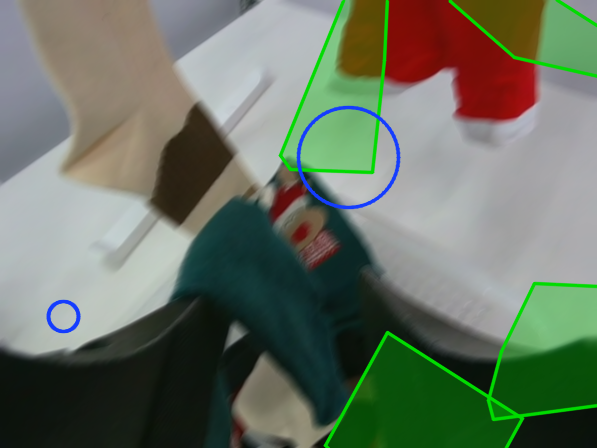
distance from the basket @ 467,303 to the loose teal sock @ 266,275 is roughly 195 mm
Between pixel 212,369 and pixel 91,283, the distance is 362 mm.
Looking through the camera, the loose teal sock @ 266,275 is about 152 mm away.
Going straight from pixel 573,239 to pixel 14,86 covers 758 mm.
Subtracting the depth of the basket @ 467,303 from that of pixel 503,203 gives 144 mm.
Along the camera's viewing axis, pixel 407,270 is 298 mm out.
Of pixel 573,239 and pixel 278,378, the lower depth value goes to pixel 278,378.
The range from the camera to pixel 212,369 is 117 mm.
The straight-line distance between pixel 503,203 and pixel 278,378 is 331 mm.
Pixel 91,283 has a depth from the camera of 413 mm.
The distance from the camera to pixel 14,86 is 528 mm.
